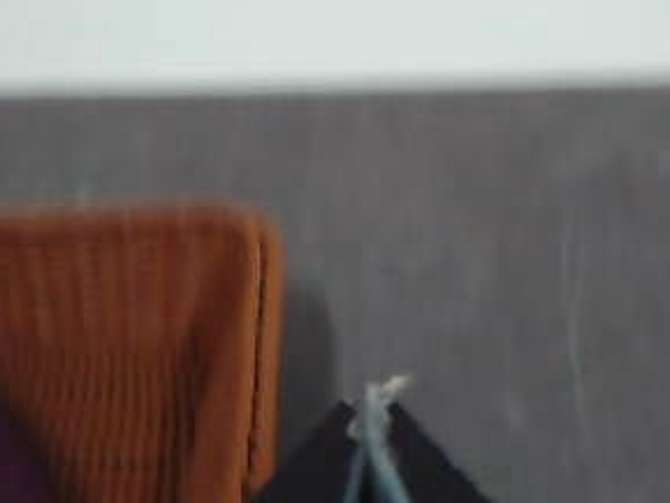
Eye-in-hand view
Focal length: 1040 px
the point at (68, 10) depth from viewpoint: 74.0 cm
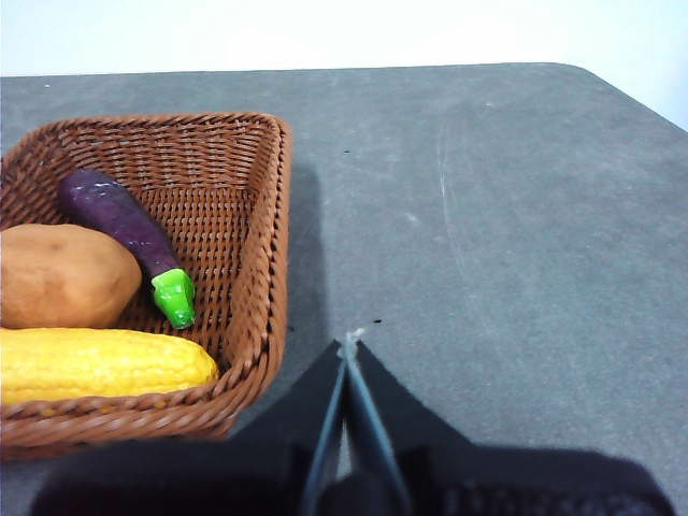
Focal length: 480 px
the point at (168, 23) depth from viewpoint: 64.2 cm
